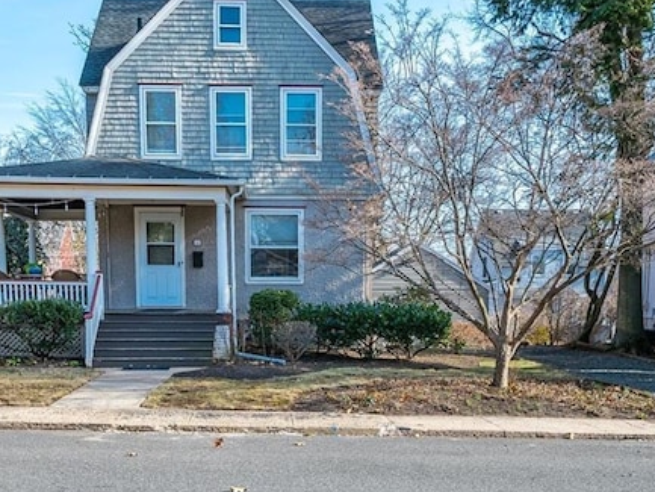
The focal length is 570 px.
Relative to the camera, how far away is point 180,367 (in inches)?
448

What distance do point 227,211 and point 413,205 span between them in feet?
21.7

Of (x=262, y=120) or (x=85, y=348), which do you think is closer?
(x=85, y=348)

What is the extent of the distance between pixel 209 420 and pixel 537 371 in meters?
6.87

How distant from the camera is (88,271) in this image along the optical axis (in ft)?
41.2

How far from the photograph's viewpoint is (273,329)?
12.7m

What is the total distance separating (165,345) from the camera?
12214mm

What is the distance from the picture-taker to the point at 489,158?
8405 mm

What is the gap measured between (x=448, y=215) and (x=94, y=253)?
7.79 metres

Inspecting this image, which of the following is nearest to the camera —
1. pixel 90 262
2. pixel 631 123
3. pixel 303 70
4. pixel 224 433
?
pixel 224 433

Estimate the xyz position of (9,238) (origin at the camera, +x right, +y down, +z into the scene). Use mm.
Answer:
(-11731, -288, 21737)

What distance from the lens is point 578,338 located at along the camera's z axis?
1858 cm

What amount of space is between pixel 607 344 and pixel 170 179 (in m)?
14.2

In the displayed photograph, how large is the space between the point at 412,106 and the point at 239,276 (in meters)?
7.77

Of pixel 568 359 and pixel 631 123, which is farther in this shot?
pixel 568 359

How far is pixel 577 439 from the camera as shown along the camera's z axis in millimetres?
6784

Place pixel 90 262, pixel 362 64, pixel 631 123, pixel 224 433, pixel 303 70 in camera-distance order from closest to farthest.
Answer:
pixel 224 433, pixel 631 123, pixel 362 64, pixel 90 262, pixel 303 70

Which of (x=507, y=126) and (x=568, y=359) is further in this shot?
(x=568, y=359)

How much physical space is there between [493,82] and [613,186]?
228 cm

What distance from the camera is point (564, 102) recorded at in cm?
844

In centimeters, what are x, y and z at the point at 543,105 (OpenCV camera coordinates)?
(315, -205, 820)

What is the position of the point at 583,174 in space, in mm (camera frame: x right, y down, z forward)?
(3653, -1016, 8037)

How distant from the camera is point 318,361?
12580 mm
